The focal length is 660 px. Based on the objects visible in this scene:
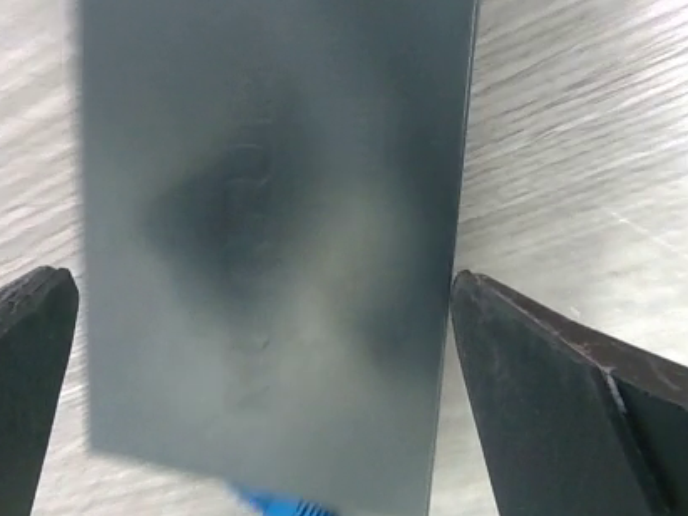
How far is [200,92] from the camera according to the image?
15.5cm

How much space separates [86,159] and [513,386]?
0.117m

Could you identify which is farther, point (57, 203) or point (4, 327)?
point (57, 203)

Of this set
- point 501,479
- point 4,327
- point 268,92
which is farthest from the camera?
point 268,92

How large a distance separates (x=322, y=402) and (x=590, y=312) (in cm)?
7.3

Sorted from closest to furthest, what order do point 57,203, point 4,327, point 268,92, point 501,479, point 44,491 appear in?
point 4,327 < point 501,479 < point 268,92 < point 57,203 < point 44,491

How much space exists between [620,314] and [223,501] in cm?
13.4

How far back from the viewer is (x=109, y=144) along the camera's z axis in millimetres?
162

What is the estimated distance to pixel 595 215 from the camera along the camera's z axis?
170 millimetres

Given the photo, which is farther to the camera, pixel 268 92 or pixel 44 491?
pixel 44 491

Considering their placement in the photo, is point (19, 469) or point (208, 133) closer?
point (19, 469)

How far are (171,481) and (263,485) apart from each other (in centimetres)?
5.2

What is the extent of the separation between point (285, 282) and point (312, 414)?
0.119 ft

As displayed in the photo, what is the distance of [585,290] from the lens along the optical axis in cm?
17.5

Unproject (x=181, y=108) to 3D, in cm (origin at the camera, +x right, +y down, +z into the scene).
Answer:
(-4.0, -3.7, 15.7)

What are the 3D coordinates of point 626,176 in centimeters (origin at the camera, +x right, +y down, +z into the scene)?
(6.8, -2.0, 16.6)

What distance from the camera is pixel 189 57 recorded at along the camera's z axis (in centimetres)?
15.3

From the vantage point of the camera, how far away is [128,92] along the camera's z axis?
15.8 cm

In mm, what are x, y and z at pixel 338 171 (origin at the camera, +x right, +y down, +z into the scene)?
(-1, -20, 155)

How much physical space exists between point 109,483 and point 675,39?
0.215m

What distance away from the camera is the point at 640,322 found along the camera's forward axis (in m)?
0.175

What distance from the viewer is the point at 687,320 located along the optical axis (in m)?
0.172

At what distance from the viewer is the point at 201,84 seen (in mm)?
154
